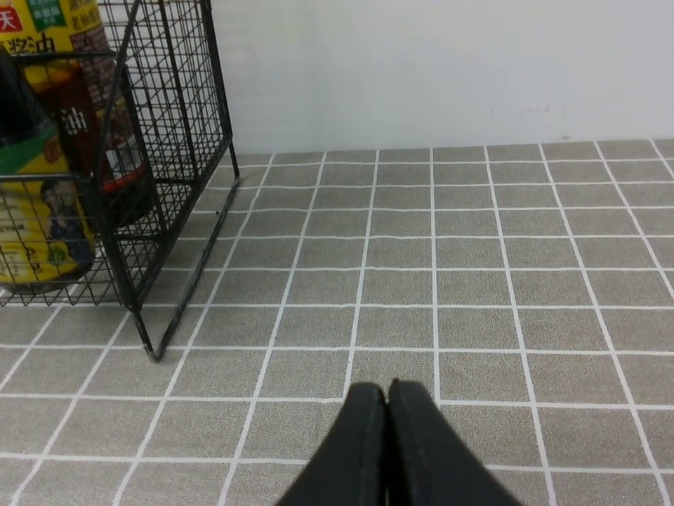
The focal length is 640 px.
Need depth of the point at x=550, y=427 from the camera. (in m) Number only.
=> 0.311
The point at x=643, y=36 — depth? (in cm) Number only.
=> 52.0
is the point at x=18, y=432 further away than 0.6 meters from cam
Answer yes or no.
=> No.
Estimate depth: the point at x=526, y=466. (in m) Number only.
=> 0.293
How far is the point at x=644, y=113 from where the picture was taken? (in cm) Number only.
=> 55.7
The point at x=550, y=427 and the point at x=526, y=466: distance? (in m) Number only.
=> 0.028
